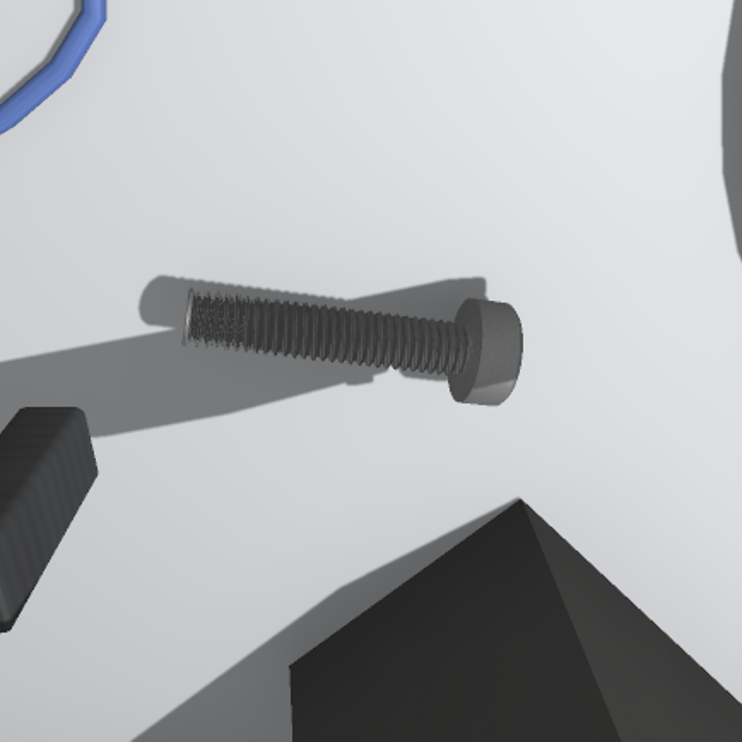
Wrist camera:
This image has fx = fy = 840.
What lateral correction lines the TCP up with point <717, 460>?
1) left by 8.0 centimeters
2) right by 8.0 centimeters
2)
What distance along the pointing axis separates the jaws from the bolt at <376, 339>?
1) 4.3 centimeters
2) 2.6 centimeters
1)
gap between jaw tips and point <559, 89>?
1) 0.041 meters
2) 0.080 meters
2)
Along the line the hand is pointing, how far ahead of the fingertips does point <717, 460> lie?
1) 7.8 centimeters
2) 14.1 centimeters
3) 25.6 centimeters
1)
